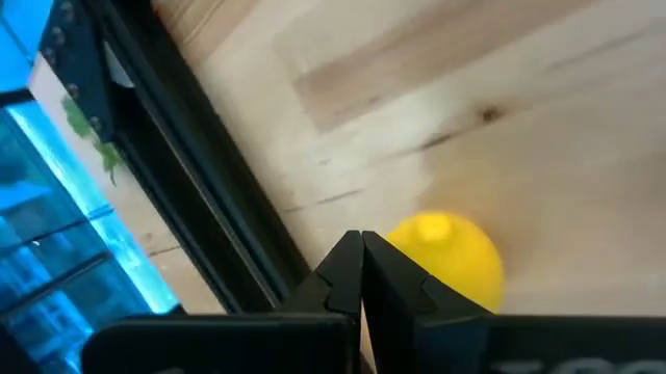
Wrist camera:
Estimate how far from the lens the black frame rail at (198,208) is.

Estimated at 0.207 m.

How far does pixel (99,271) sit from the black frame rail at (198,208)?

Around 2.553 m, point to point.

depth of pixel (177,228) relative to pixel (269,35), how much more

0.071 m behind.

